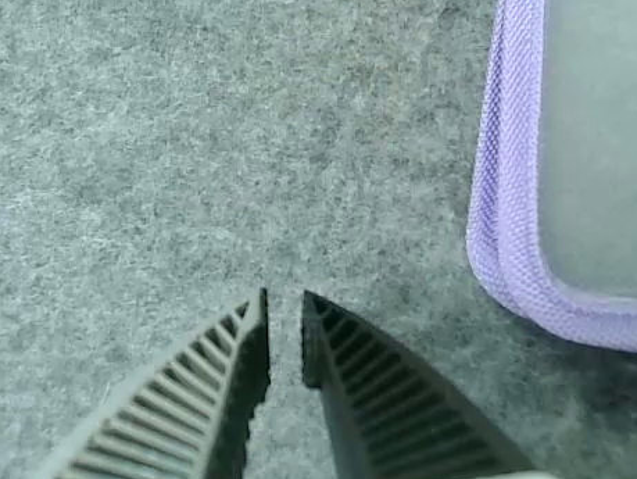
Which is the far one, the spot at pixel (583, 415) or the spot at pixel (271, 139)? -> The spot at pixel (271, 139)
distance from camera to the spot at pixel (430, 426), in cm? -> 9.3 centimetres
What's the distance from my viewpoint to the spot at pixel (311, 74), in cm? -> 18.5 centimetres
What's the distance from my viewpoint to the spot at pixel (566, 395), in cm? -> 15.4 centimetres
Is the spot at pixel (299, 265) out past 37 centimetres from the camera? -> No
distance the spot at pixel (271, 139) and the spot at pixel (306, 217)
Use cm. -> 2.6 centimetres
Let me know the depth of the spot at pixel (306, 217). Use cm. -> 17.4 centimetres
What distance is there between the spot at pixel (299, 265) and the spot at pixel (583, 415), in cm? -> 7.9 centimetres
